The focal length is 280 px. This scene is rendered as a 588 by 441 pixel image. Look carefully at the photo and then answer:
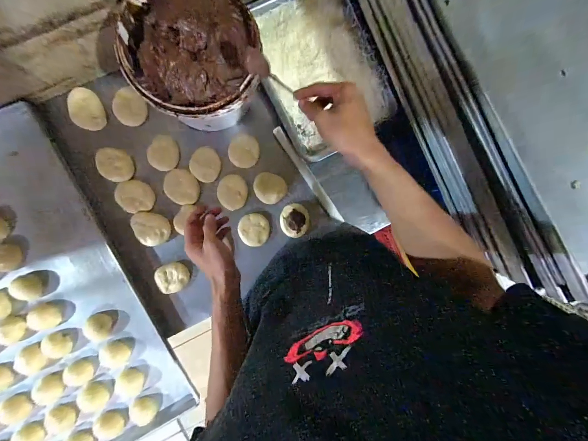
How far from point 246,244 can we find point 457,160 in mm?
437

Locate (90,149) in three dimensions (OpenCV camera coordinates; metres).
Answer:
(-0.424, -0.149, 0.585)

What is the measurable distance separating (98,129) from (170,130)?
144 millimetres

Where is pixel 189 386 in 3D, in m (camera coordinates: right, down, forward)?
(-0.227, 0.362, 0.612)

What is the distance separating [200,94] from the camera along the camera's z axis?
1.491 feet

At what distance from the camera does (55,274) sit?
58.8cm

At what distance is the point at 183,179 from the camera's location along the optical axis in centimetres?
61.2

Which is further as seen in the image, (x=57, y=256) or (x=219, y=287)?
(x=57, y=256)

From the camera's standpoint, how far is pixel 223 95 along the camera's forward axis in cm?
46.0

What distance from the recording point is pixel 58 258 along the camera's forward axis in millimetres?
588

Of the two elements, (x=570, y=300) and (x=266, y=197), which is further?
(x=266, y=197)

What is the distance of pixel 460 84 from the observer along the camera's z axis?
1.314 feet

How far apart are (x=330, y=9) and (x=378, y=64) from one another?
151mm

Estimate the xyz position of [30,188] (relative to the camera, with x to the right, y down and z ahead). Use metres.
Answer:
(-0.545, -0.067, 0.581)

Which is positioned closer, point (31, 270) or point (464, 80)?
point (464, 80)

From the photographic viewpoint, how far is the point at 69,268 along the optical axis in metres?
0.591

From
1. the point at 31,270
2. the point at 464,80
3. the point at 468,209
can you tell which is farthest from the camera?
the point at 31,270

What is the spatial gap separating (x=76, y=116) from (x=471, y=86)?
72.0 centimetres

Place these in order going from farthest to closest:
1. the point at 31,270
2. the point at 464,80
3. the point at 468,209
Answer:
the point at 31,270 → the point at 468,209 → the point at 464,80

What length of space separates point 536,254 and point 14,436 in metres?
1.026

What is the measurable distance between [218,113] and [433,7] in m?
0.351

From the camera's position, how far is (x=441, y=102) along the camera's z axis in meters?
0.449

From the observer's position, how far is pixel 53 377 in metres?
0.593
